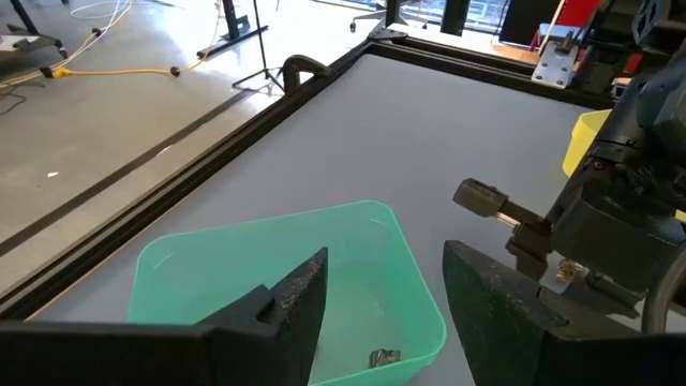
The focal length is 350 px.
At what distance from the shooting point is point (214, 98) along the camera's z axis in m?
2.13

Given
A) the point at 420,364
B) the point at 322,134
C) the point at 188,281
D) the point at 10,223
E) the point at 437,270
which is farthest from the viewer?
the point at 10,223

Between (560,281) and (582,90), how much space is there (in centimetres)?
35.0

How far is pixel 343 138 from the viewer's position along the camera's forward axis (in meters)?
0.45

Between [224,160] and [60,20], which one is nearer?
[224,160]

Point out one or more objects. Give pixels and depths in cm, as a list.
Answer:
- teal bin (194,257): 26.8 cm

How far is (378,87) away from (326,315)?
0.38 meters

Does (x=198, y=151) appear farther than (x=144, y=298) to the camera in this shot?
Yes

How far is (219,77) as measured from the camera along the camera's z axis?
2.31m

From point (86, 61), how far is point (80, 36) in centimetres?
46.3

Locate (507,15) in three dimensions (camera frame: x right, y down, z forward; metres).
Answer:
(1.015, -1.137, 2.163)

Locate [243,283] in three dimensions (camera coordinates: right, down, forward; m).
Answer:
(-0.088, 0.075, 0.298)

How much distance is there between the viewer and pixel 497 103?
509 mm

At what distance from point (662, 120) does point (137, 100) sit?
247.0cm

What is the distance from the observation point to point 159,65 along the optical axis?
2425mm

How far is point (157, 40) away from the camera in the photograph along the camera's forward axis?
2.73 metres

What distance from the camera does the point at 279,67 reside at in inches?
95.01

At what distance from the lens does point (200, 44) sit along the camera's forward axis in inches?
105.32
